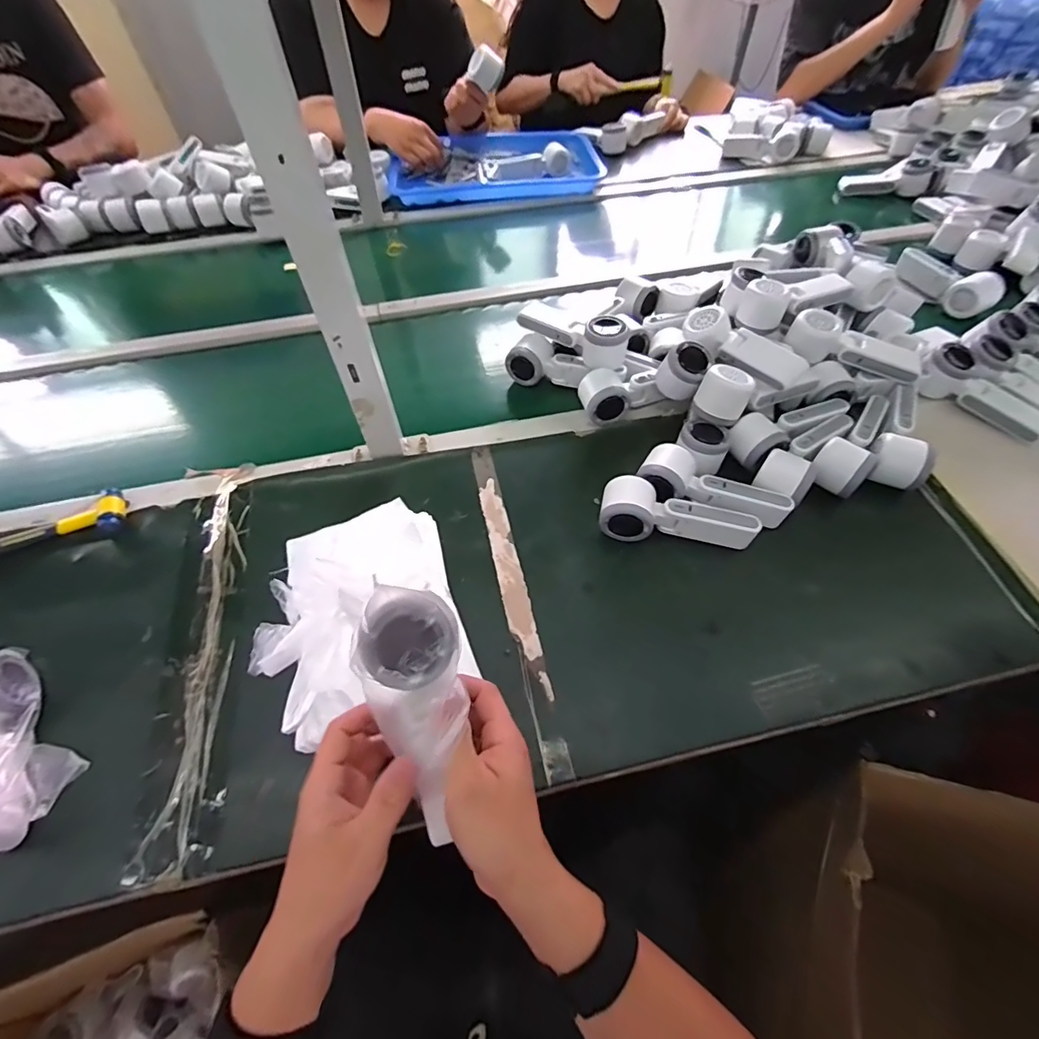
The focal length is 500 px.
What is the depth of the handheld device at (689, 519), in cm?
55.0
